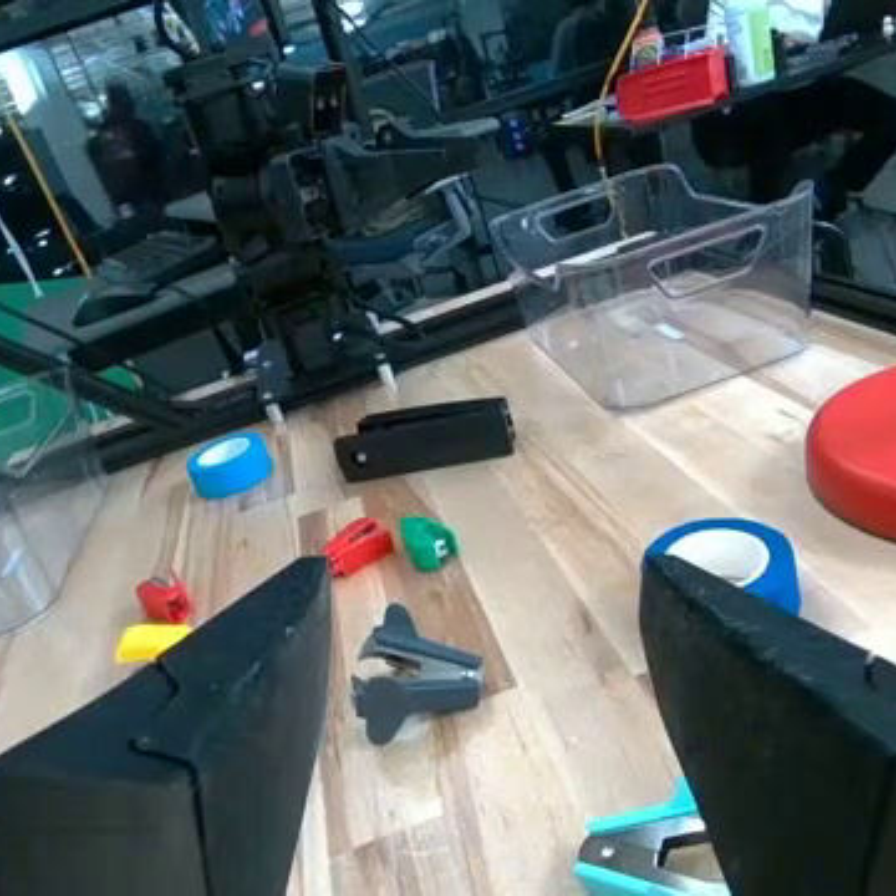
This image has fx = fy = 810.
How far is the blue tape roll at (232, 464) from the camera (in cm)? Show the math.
Actual size ≈ 6.0 cm
Opposite edges: (194, 484), (265, 448)
Size in the image = sqrt((265 - 194)^2 + (484 - 448)^2) = 80 px
Distance from the camera = focal length * actual size / size in the image = 810 * 6.0 / 80 = 60.8 cm
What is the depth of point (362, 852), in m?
0.286
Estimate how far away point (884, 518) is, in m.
0.348
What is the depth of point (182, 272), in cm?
116.6
